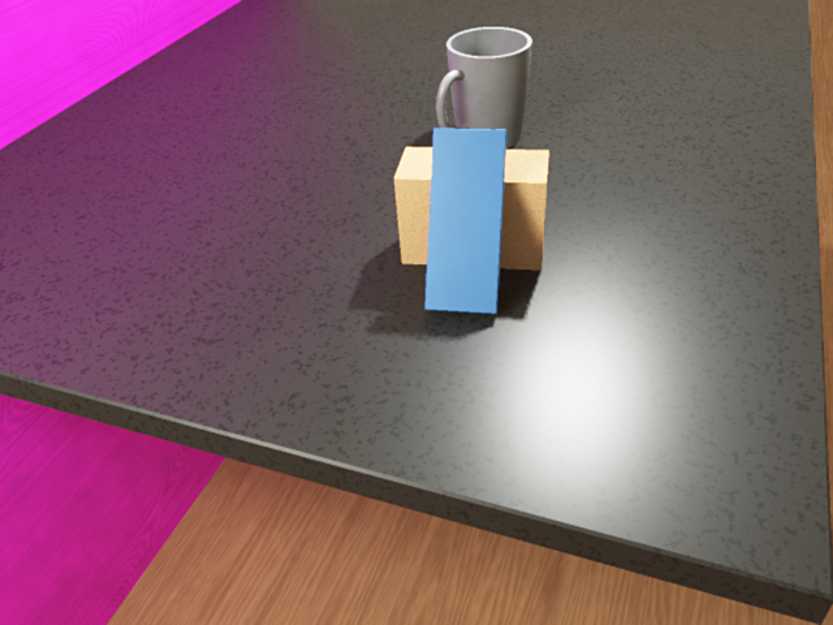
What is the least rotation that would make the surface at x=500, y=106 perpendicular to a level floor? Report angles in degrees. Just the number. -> 5
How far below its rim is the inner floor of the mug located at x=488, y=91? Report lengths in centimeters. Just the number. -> 10
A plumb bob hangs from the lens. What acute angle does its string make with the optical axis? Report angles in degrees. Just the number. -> 51
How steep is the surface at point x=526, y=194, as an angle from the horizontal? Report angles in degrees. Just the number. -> 90
